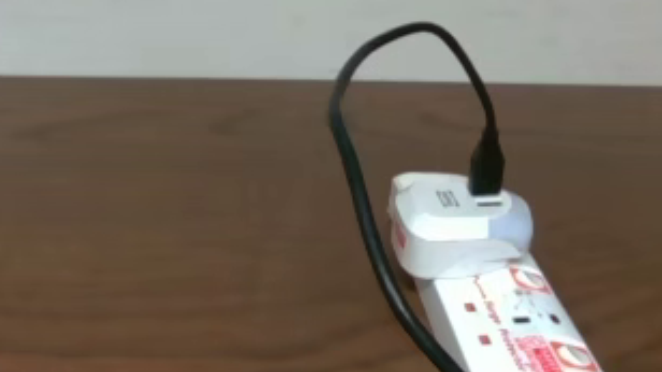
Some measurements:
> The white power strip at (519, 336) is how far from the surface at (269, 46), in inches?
14.7 inches
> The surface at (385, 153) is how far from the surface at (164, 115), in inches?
7.1 inches
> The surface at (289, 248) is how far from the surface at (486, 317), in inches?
5.1 inches
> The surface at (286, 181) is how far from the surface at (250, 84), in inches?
6.6 inches
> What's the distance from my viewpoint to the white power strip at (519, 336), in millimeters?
323 millimeters
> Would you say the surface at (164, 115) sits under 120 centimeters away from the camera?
Yes
